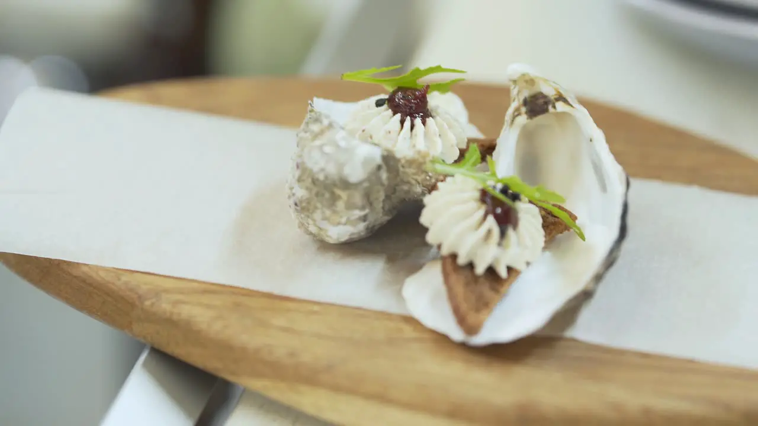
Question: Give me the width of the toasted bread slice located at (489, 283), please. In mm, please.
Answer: 22 millimeters

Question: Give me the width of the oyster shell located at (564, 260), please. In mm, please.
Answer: 54 millimeters

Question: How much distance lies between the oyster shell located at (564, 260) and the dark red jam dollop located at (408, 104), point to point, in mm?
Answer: 80 millimeters

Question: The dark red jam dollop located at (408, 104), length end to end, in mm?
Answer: 19 millimeters

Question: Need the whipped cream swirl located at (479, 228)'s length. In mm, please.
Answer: 43 millimeters

